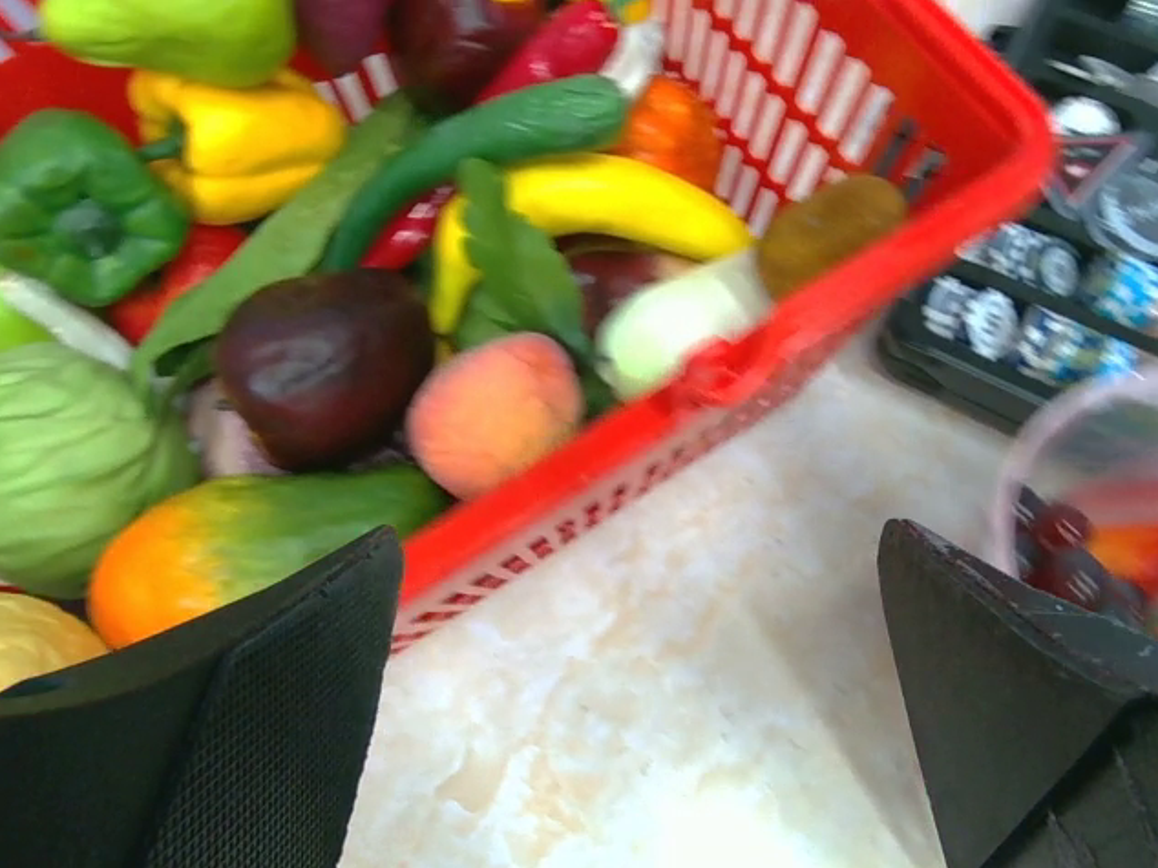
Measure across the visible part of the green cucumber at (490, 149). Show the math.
Physical size ≈ 12.8 cm
Endpoints: (342, 221), (618, 88)
Apparent size = sqrt((618 - 342)^2 + (221 - 88)^2) = 306 px
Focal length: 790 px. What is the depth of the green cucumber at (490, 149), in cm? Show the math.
Distance = focal length * physical size / apparent size = 790 * 12.8 / 306 = 33.0 cm
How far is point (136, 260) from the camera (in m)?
0.334
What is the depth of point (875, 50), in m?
0.290
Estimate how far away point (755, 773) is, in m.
0.420
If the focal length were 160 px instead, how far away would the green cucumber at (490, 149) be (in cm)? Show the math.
Distance = focal length * physical size / apparent size = 160 * 12.8 / 306 = 6.7 cm
